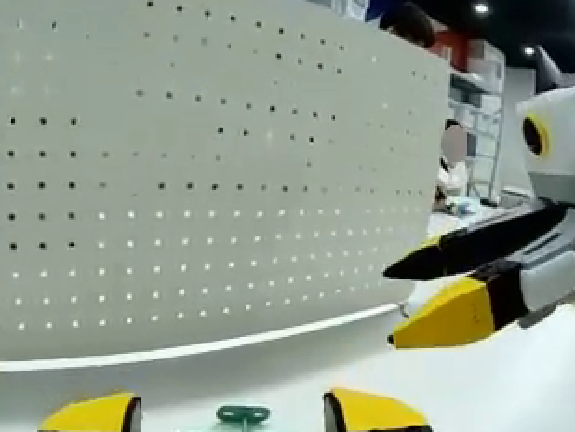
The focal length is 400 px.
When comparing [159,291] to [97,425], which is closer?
[97,425]

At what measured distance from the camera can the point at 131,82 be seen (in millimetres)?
285

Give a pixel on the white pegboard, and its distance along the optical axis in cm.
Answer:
(123, 166), 30.0 cm

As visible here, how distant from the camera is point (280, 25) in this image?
345 millimetres

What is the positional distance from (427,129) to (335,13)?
210 millimetres

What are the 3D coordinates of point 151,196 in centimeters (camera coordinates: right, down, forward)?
(-11.5, -1.7, 32.1)

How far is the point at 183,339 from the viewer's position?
378mm

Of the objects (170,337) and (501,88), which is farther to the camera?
(501,88)

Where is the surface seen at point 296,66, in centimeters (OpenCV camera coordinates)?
(1.2, -14.6, 36.8)

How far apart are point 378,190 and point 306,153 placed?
12.6 cm

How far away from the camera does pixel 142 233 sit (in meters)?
0.325

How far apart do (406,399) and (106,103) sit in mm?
390

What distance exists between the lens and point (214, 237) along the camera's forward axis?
366 mm

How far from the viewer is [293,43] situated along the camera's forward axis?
35.8 cm

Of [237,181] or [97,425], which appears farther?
[237,181]

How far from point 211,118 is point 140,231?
0.385ft

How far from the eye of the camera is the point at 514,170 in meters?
4.573

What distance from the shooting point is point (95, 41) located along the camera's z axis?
0.260m
